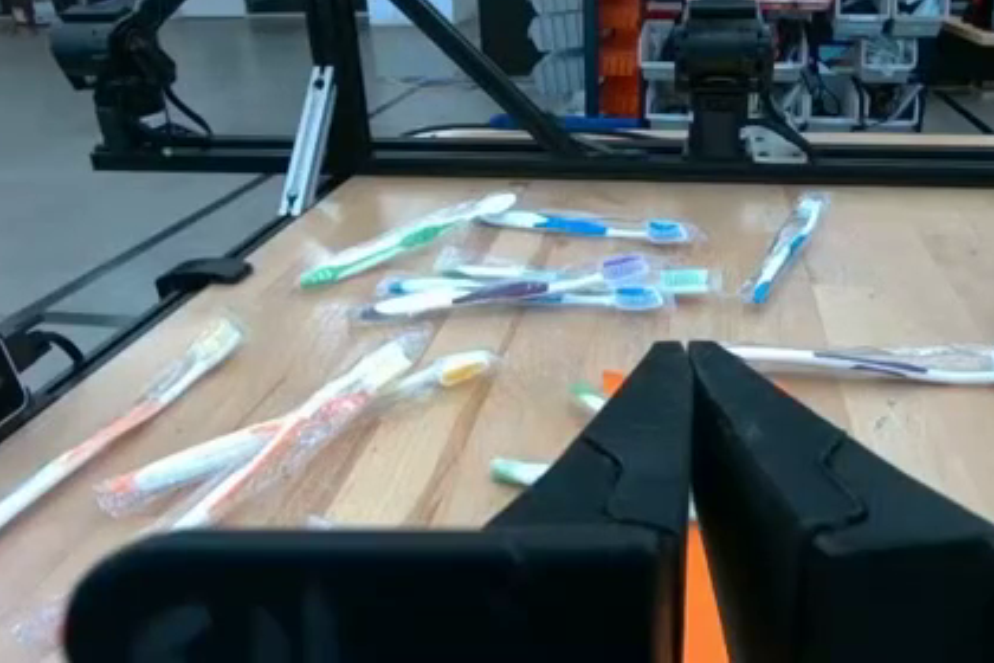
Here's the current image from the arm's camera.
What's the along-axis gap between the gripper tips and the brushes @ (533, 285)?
35.8 cm
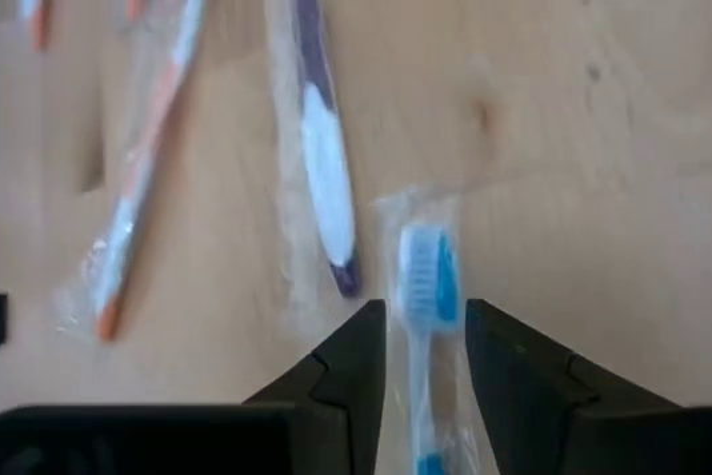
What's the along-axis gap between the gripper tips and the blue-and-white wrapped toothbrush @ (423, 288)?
1.4 cm
